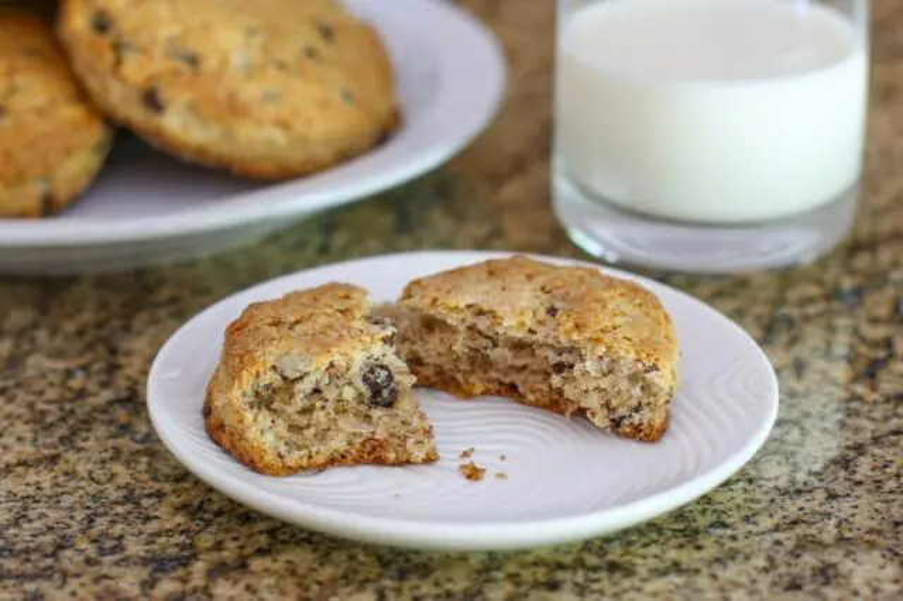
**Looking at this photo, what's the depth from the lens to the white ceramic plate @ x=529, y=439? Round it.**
about 59 centimeters

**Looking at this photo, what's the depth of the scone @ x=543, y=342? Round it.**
about 59 centimeters

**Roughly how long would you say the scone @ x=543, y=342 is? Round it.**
about 8 centimeters

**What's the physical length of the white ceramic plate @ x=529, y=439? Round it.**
about 15 centimeters

